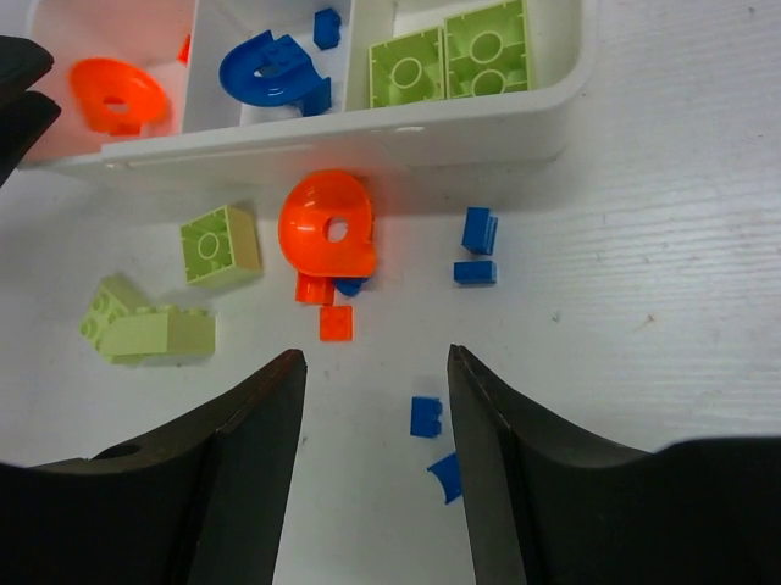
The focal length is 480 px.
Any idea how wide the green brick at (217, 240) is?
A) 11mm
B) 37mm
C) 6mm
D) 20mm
B)
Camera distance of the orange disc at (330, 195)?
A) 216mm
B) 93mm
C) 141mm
A)
